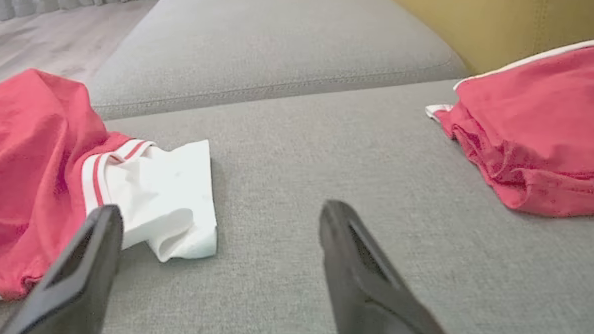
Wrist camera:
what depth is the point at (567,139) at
0.307m
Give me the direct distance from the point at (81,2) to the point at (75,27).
0.792m
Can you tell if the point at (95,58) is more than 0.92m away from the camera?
Yes
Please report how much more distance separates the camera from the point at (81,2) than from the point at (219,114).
3.043m
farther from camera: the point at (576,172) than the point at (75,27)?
No
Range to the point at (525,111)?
0.337m
